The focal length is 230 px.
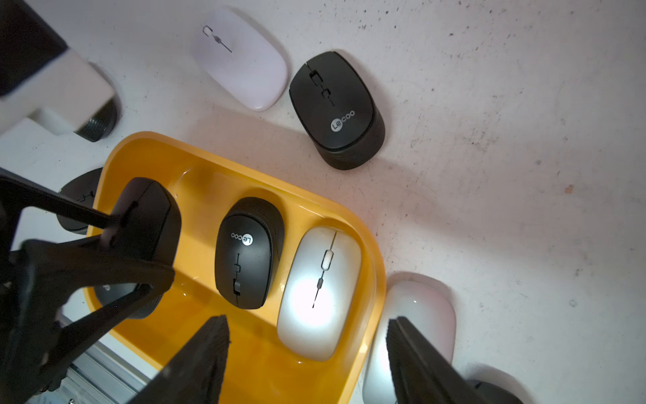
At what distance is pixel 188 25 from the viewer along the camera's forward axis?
0.250m

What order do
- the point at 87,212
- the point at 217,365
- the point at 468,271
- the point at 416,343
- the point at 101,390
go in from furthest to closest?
the point at 101,390, the point at 468,271, the point at 87,212, the point at 217,365, the point at 416,343

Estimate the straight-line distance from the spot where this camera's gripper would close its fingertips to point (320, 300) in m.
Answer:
0.096

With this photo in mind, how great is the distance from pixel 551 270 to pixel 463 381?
18.6cm

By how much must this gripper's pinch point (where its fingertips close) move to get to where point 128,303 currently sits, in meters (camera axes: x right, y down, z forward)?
(-0.107, 0.004, 0.034)

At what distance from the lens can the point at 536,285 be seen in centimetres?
17.4

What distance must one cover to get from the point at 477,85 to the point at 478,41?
0.033m

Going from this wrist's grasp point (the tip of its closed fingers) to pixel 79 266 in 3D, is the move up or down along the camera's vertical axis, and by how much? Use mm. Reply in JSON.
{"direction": "up", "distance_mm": 24}

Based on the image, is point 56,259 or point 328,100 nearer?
point 56,259

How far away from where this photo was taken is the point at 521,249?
0.177 meters

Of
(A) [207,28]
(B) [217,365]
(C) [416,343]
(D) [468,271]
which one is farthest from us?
(A) [207,28]

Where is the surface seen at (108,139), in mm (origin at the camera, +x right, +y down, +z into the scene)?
(-252, -71, 278)

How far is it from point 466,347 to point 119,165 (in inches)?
12.97

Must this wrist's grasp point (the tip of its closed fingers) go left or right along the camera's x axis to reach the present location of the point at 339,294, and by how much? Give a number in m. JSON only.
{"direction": "right", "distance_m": 0.020}

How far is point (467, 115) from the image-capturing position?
0.610 ft

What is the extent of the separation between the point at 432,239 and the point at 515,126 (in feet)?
0.342

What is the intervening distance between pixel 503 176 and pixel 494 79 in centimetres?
7.2

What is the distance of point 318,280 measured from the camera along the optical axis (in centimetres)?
18.7

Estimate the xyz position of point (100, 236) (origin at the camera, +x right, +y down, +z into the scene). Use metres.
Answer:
(-0.149, 0.023, 0.158)

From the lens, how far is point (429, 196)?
0.631ft

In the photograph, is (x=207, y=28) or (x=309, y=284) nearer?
(x=309, y=284)

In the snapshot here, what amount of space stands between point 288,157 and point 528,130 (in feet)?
0.651

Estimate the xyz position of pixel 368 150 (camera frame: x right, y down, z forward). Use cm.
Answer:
(4.5, -3.9, 18.5)

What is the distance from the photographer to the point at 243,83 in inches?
8.81

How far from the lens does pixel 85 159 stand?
0.288 meters

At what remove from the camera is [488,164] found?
0.182 m

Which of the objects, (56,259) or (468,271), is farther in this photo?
(468,271)
